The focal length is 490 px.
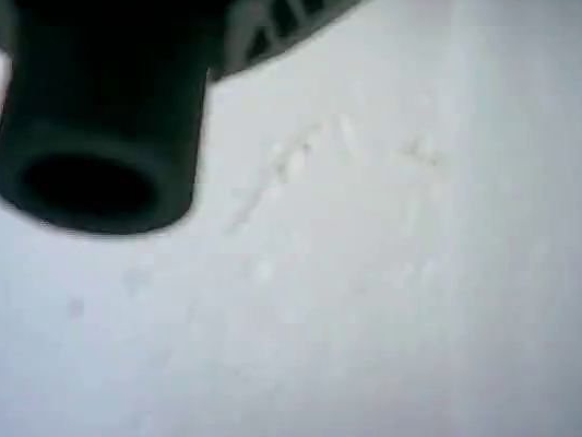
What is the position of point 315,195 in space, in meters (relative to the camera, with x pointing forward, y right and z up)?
(0.235, 0.011, 0.011)

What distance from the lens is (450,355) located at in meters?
0.255

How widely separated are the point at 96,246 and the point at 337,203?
11.6cm

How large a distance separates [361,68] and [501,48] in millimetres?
64

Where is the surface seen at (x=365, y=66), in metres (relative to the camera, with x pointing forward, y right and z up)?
(0.223, 0.034, 0.069)

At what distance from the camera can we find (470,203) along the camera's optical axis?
23.8cm

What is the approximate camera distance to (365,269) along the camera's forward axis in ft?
0.801

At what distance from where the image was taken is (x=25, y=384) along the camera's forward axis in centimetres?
25.4

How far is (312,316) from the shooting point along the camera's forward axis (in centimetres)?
24.9

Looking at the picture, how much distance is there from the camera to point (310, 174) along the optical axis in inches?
9.19

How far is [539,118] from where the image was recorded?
0.230m

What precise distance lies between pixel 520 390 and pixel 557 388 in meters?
0.020

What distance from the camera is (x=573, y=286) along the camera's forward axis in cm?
24.8

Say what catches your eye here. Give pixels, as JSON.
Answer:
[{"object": "black sleeve", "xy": [99, 142]}]

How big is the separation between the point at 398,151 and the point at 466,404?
140 millimetres
